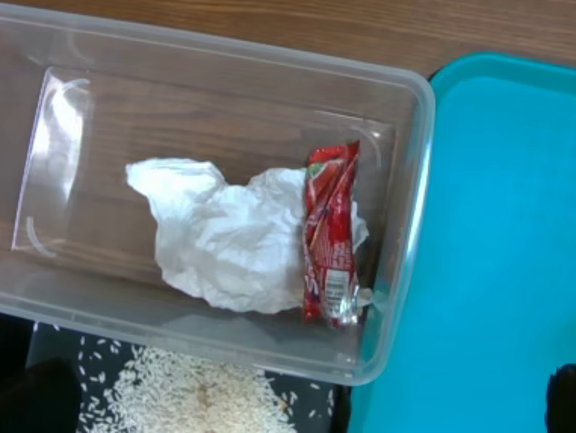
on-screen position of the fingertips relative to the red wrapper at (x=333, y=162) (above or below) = below
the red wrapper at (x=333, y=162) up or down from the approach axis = down
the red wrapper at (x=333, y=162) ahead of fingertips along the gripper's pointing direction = 267mm
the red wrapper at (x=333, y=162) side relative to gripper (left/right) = right
